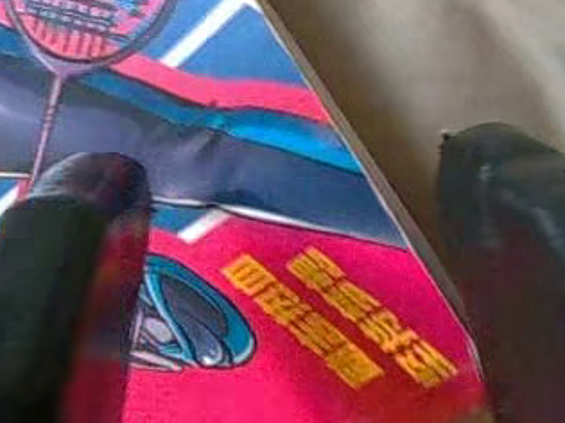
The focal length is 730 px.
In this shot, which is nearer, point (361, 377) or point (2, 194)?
point (361, 377)

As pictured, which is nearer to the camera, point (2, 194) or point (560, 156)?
point (560, 156)

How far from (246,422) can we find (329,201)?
0.124ft

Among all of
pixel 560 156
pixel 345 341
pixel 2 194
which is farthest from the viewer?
pixel 2 194

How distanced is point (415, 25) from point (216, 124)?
0.036 meters

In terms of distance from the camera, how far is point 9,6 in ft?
0.448

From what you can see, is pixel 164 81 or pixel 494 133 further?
pixel 164 81

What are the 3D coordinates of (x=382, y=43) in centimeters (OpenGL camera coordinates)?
(1.6, 2.8, -11.8)

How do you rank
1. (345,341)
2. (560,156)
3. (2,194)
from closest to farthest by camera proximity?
(560,156) < (345,341) < (2,194)

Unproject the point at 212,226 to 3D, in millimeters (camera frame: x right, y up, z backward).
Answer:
(-12, -3, -118)

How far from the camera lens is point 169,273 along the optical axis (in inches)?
4.71

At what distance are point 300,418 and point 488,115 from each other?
2.23 inches

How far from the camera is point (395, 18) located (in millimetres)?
118

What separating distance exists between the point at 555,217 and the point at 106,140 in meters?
0.082

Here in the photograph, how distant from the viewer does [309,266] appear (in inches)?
4.43

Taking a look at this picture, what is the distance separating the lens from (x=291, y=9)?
0.124 meters

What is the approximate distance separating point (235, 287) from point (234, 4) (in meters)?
0.047

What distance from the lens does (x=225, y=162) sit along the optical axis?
0.388 ft

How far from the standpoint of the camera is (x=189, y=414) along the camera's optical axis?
0.117m

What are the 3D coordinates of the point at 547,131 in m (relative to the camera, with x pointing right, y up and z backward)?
(0.041, 0.012, -0.110)

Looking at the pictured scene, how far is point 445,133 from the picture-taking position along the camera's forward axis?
115mm

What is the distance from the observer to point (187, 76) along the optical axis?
0.122m
